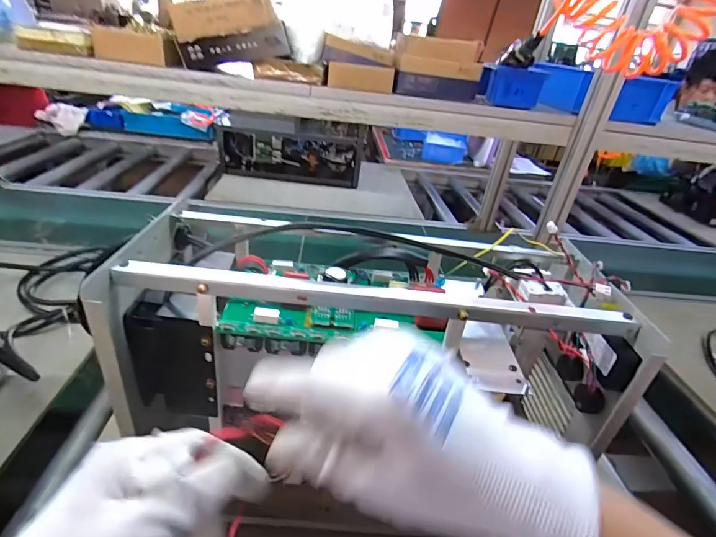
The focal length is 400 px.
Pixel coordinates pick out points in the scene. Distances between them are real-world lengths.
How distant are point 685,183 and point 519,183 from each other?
757 mm

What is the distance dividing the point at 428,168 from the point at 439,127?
1111mm

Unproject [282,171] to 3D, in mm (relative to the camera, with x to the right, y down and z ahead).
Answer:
(-308, -396, 1615)

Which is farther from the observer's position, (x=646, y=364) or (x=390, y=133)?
(x=390, y=133)

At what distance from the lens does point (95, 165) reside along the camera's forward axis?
1.69m

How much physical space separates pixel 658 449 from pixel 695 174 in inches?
68.28

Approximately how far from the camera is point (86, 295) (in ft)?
0.96

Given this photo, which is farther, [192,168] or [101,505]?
[192,168]

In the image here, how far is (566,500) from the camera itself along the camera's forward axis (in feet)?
0.57

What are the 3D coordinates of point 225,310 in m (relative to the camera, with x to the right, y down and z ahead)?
(-0.124, 0.039, 0.370)

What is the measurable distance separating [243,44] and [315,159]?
832mm

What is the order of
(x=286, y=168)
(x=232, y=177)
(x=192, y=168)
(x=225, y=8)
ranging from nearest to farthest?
(x=225, y=8) → (x=232, y=177) → (x=286, y=168) → (x=192, y=168)

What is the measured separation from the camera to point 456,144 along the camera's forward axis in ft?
6.98

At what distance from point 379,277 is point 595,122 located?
2.162 feet

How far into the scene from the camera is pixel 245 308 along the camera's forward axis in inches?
14.78

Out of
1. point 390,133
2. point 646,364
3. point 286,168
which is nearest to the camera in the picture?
point 646,364

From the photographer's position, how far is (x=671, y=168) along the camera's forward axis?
1.98 meters

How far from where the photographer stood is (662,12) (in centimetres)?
74.9

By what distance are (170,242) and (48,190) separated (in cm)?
117.0

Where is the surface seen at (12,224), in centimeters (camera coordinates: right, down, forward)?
(-94.5, -12.0, 108.1)

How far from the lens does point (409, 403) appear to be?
17.4 cm

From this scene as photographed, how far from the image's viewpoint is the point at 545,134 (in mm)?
864
